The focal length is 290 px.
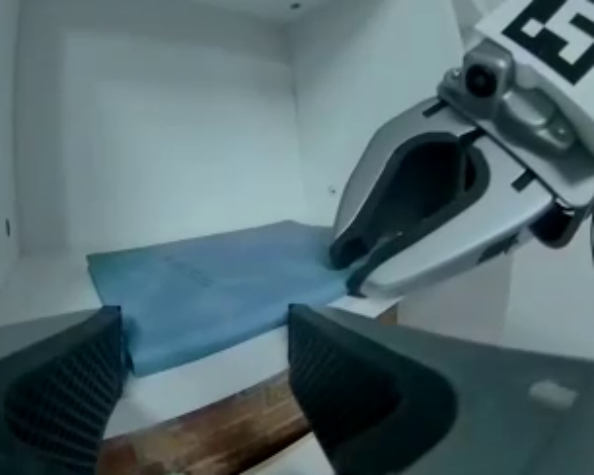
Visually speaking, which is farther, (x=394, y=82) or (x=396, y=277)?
(x=394, y=82)

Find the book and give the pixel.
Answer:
[193, 291]

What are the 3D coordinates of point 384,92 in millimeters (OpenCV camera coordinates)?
(115, -170, 337)

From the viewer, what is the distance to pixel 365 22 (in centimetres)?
32.0

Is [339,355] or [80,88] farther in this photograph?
[80,88]

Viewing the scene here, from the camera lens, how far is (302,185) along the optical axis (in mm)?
465

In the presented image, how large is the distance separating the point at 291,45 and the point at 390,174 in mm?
362

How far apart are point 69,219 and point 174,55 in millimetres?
231

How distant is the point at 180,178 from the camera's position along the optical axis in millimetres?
321

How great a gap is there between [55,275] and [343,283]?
160 millimetres

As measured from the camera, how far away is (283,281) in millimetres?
140

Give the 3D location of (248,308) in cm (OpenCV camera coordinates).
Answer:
(-1.8, 2.9, 11.8)

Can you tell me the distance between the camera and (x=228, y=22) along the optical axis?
0.328m

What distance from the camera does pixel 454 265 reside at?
0.141m

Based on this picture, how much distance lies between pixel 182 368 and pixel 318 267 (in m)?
0.079

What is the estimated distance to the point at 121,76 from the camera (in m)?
0.249

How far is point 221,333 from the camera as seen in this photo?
10.7 centimetres
